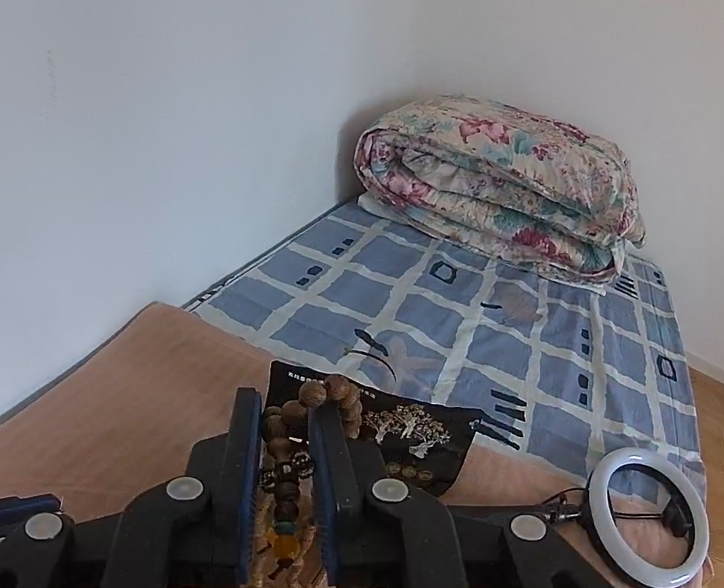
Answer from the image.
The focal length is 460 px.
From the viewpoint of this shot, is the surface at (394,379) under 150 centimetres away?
yes
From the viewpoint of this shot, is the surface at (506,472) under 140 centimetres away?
yes
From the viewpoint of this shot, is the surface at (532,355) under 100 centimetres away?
yes
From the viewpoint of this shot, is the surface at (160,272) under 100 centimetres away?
yes
